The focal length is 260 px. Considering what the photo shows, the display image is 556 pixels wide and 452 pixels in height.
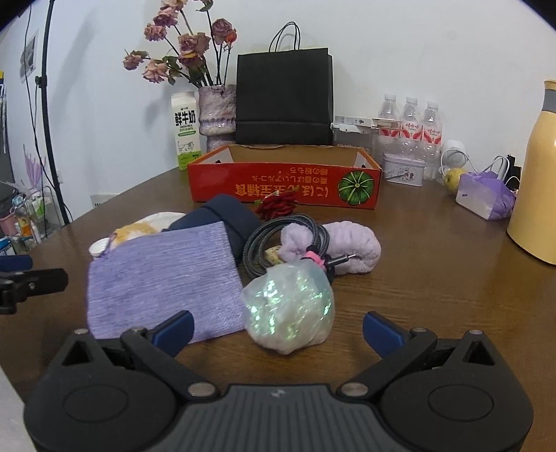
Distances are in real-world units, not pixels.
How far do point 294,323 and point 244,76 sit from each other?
0.668m

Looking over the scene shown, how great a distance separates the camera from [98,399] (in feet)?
0.128

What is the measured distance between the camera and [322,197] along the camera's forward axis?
16.60 inches

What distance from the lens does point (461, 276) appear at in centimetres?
24.7

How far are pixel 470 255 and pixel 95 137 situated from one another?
56.59 inches

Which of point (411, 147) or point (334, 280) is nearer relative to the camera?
point (334, 280)

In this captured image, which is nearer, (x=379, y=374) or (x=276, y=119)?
(x=379, y=374)

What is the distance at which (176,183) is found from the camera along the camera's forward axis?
0.593 m

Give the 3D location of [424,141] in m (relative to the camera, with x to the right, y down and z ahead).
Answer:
(0.389, -0.237, 0.593)

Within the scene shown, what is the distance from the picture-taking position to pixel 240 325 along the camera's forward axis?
19.2cm

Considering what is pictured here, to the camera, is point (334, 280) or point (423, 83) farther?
point (423, 83)

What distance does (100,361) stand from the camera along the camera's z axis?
0.055 metres

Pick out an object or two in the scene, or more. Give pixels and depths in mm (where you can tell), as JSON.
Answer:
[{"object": "lilac fluffy band", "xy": [348, 247]}, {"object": "purple packet", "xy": [485, 197], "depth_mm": 395}, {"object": "iridescent bag", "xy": [287, 308], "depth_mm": 151}, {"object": "purple cloth pouch", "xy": [162, 275], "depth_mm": 192}, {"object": "open red cardboard box", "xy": [284, 186]}, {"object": "coiled cable", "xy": [278, 240]}]

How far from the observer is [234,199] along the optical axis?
32.3 centimetres

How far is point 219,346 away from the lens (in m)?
0.180

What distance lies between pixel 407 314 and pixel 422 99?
0.652 m

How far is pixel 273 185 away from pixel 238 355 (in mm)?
299

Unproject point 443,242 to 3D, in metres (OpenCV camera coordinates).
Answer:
(0.238, 0.019, 0.320)
